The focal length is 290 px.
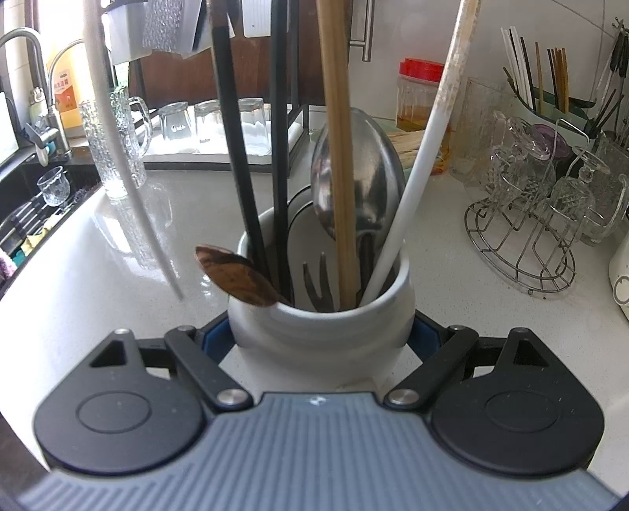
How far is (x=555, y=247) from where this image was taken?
28.7 cm

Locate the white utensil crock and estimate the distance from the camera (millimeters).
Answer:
[322,326], 81 millimeters

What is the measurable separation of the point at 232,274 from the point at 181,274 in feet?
0.680

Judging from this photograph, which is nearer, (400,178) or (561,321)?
(400,178)

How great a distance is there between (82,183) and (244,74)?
0.450 m

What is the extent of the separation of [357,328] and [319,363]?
17 millimetres

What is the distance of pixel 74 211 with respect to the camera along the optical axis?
331mm

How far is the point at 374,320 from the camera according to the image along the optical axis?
0.086 meters

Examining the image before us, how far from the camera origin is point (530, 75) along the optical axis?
0.877ft

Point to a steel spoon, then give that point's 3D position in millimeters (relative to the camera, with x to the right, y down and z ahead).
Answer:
(370, 177), at (16, -21, 93)

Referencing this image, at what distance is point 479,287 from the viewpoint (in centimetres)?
25.2

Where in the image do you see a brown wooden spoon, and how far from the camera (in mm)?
[236,275], 80 mm

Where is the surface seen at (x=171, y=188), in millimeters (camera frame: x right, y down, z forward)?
(-211, -75, 369)

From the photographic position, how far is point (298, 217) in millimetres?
103

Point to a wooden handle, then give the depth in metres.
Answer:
(338,157), 0.075 metres

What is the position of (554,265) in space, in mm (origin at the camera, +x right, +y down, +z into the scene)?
(284, 29, 268)

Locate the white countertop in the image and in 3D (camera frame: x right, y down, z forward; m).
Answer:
(98,275), at (-0.239, 0.037, 0.245)

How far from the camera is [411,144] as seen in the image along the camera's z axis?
29.4 centimetres

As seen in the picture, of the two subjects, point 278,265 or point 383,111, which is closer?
point 278,265

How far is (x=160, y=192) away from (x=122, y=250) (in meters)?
0.118

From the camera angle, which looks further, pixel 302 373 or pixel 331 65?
pixel 302 373

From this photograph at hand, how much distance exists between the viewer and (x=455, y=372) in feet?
0.216

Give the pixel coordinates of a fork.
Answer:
[321,301]
